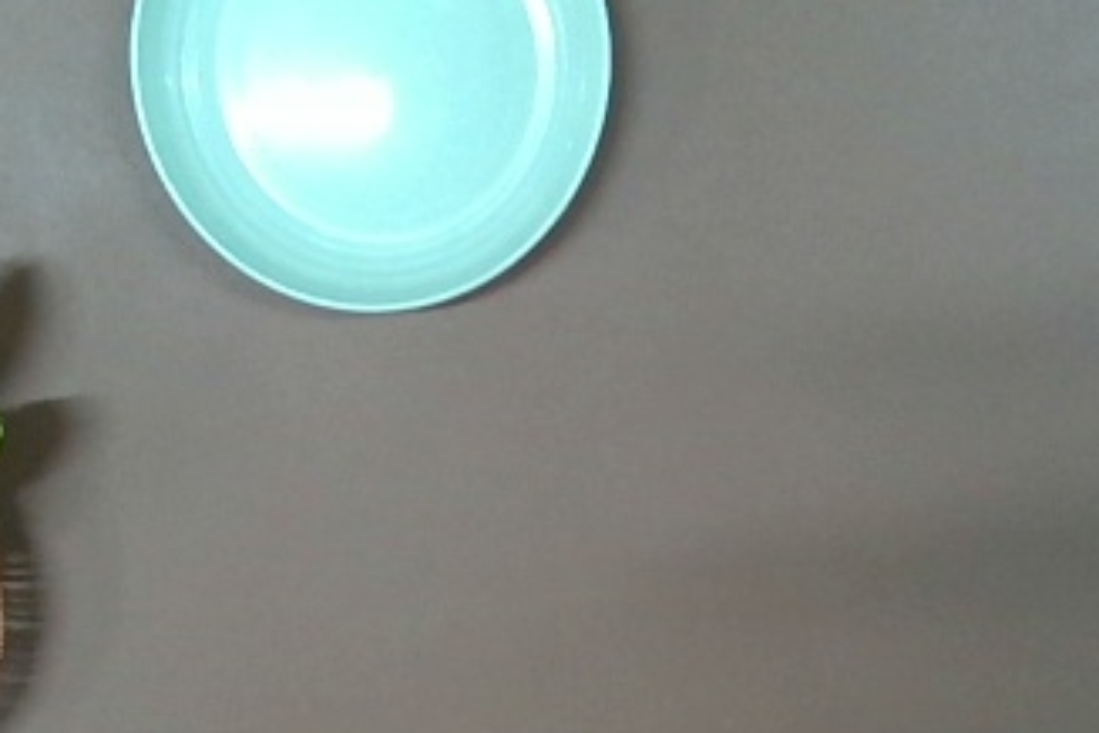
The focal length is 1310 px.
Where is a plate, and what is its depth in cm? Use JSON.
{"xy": [374, 52], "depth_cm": 54.9}
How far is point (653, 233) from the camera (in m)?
0.567
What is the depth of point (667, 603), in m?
0.610
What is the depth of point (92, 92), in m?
0.565
